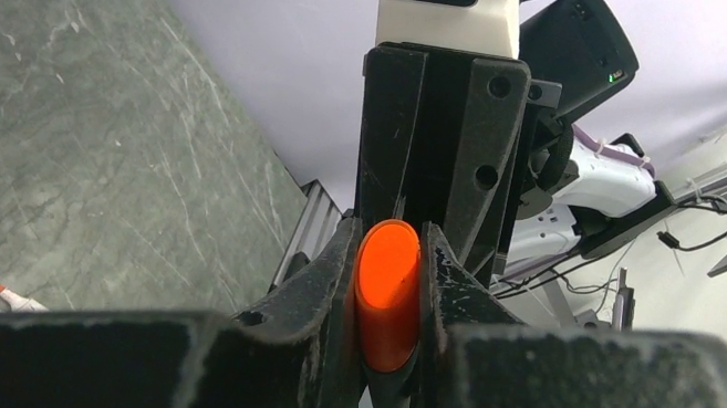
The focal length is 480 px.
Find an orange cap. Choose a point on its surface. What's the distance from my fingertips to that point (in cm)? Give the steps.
Where the fingertips would meet: pixel (397, 231), depth ≈ 14.9 cm
Orange cap: pixel (387, 258), depth ≈ 11.1 cm
Forward = object depth - fingertip depth = 11.1 - 14.9 = -3.8 cm
Right of the fingertips ≈ -0.1 cm
Down from the fingertips ≈ 0.2 cm
Total distance = sqrt(forward^2 + right^2 + down^2) = sqrt((-3.8)^2 + (-0.1)^2 + 0.2^2) = 3.8 cm
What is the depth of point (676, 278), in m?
1.00
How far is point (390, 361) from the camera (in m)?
0.11
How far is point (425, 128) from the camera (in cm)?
18.5
